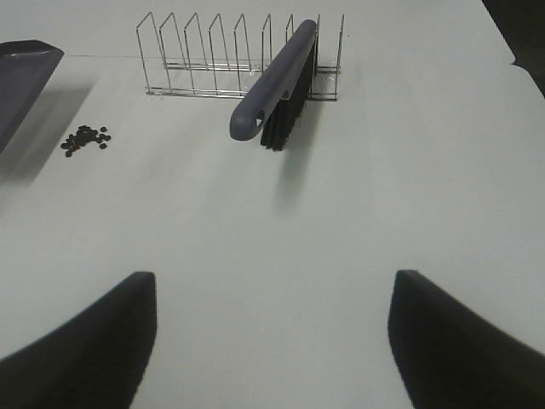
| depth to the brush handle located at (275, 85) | 46 centimetres |
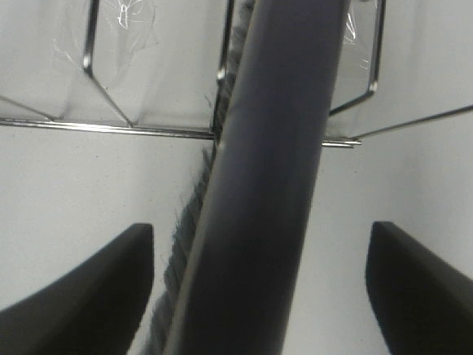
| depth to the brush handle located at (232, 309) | 10 centimetres |
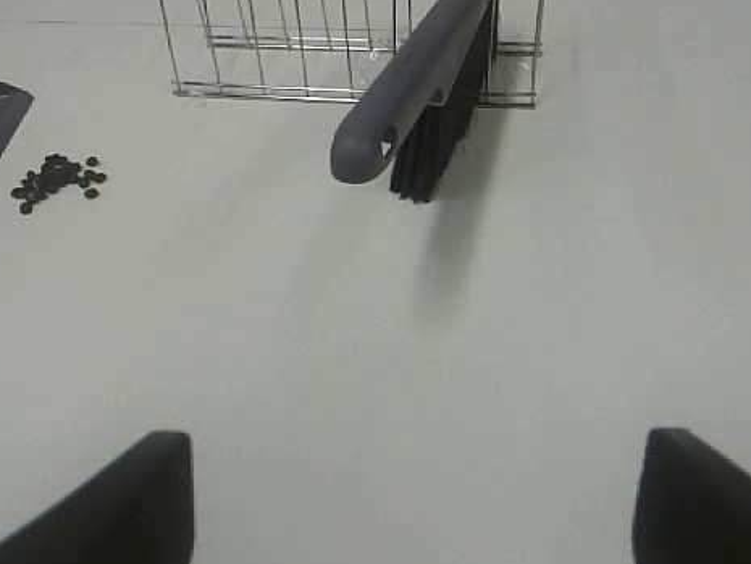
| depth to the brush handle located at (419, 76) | 46 centimetres |
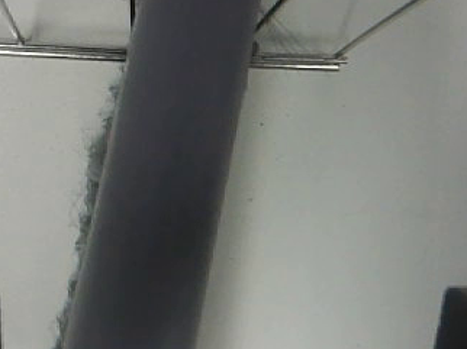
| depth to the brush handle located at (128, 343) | 15 centimetres |
